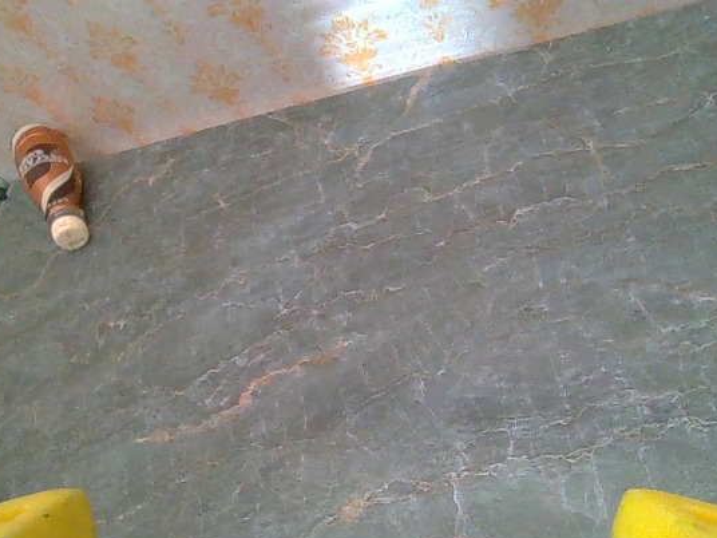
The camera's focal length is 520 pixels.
the bottle @ x=47, y=170 aperture needed:
2.1in
the bottle @ x=47, y=170 camera depth:
21.1in
